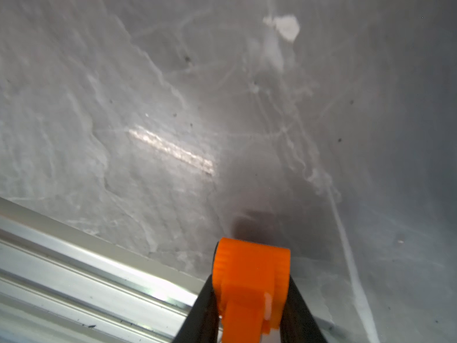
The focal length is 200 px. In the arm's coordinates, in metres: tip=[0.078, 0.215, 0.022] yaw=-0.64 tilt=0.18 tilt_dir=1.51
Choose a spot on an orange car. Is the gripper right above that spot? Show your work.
Orange car: pixel (248, 263)
Where the gripper would land: (246, 282)
Gap right in the picture ≈ 0.002 m
Gap up in the picture ≈ 0.022 m
Picture right, in the arm's axes = (cos(yaw), sin(yaw)) = (cos(-0.64), sin(-0.64)) = (0.802, -0.597)
Picture up, in the arm's axes = (-sin(yaw), cos(yaw)) = (0.597, 0.802)
Move = gap right · picture right + gap up · picture up = 0.002 · (0.802, -0.597) + 0.022 · (0.597, 0.802) = (0.015, 0.016) m
Goal = tip + move = (0.078, 0.215) + (0.015, 0.016) = (0.093, 0.231) m
Distance to move = √(0.015² + 0.016²) = 0.022 m
Lined up (within 0.02 m)? 0.022 ≥ 0.02, so no
